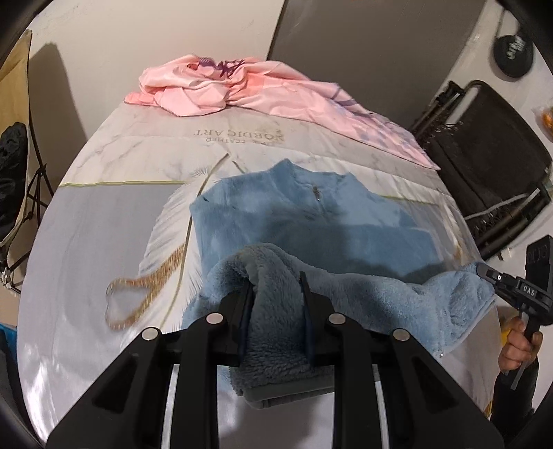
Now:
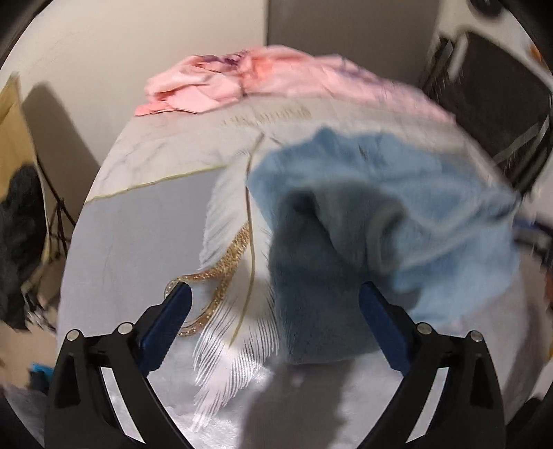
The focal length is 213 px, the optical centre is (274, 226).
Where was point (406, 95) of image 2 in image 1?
[393, 133]
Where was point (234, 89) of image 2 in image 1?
[218, 99]
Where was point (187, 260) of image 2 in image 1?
[129, 266]
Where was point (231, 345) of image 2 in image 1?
hidden
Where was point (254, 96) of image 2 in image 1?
[236, 108]
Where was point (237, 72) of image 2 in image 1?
[227, 82]
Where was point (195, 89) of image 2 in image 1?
[181, 91]
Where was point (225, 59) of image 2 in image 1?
[220, 66]
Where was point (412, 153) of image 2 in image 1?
[372, 200]
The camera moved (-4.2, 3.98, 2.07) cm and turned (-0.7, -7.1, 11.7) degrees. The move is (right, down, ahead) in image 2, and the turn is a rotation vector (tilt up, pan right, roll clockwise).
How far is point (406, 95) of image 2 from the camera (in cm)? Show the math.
Same point in image 1: (393, 133)
Lens distortion: too large to triangulate
Depth ≈ 48.6 cm
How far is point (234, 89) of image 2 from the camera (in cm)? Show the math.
Same point in image 1: (218, 99)
Lens distortion: too large to triangulate
Depth ≈ 39.4 cm
